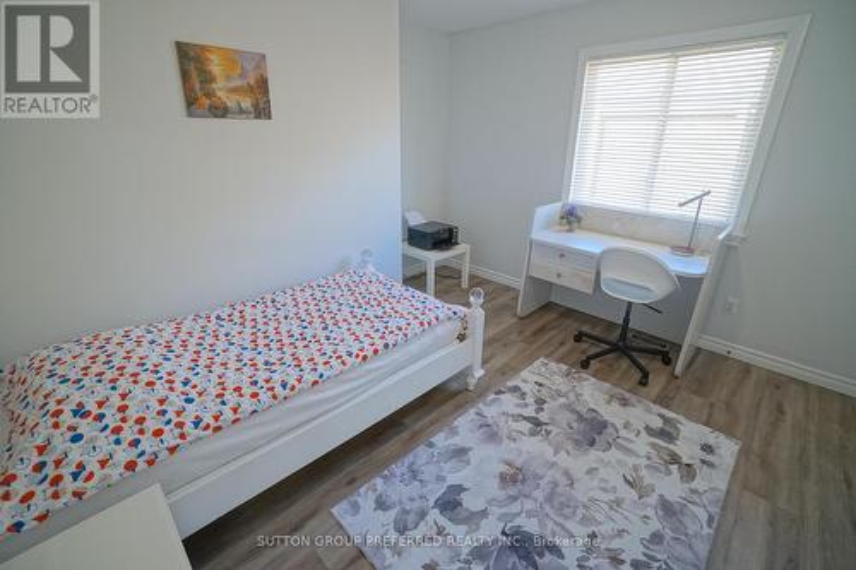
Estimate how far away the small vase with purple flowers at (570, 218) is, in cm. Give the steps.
Edges: (570, 203), (570, 231)
Physical span ≈ 25.0 cm
Apparent span = 231 − 203 = 28 px
Focal length ≈ 370 px
Depth = focal length × physical span / apparent span = 370 × 25.0 / 28 = 330.4 cm
